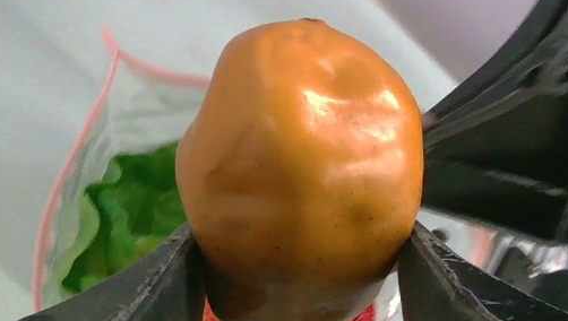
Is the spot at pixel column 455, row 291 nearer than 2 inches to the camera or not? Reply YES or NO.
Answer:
NO
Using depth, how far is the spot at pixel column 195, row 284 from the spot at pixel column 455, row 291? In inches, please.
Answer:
2.3 inches
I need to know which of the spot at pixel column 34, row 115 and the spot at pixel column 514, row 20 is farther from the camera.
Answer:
The spot at pixel column 514, row 20
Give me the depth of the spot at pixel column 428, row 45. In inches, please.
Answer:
26.3 inches
